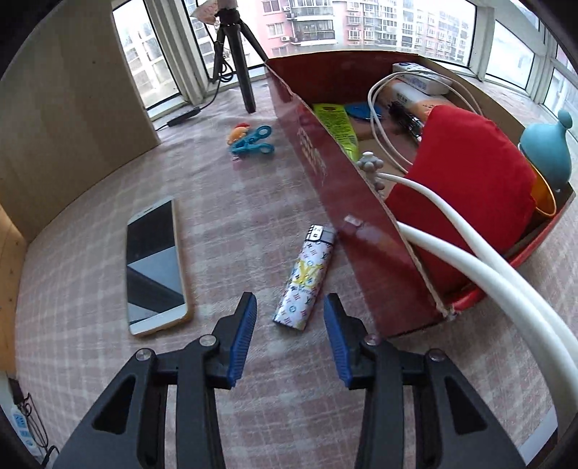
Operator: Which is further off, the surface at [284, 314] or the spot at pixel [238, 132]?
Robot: spot at pixel [238, 132]
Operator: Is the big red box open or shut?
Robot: Open
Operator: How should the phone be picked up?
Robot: Grip it gently by its long edges, without pressing on the screen.
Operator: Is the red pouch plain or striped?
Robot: Plain
